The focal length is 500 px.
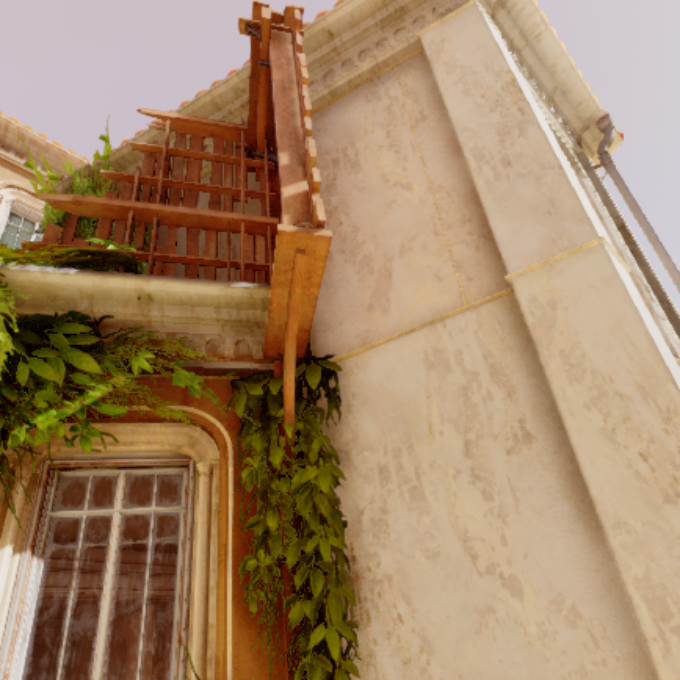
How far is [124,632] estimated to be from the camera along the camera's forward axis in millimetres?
9623

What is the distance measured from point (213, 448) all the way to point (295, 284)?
5.07 ft

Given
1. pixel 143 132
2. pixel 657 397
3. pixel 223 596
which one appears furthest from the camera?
pixel 143 132

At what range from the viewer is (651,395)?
9.50 ft

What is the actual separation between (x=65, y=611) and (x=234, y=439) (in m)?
10.1

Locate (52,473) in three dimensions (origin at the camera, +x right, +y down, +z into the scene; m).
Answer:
(-2.27, 1.09, 4.06)

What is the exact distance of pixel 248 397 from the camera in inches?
172

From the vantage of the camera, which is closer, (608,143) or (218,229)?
(218,229)

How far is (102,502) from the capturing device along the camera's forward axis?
641cm

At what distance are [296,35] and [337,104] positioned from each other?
154 cm

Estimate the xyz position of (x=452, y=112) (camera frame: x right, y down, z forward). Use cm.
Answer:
(113, -222, 522)

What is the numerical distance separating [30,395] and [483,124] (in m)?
4.51

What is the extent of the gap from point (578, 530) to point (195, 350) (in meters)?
3.33

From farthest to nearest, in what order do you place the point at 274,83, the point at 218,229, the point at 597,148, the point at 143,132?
the point at 597,148, the point at 143,132, the point at 218,229, the point at 274,83

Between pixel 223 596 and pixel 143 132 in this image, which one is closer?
pixel 223 596

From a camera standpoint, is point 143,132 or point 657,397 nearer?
point 657,397

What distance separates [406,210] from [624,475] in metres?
3.24

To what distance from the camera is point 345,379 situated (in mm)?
4320

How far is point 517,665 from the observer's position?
2611mm

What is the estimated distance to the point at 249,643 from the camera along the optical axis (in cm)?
324

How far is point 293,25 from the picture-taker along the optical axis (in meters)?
5.40

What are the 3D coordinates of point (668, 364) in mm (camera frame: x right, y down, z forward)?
(2060, 158, 3003)

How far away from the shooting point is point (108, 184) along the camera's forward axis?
24.9 ft
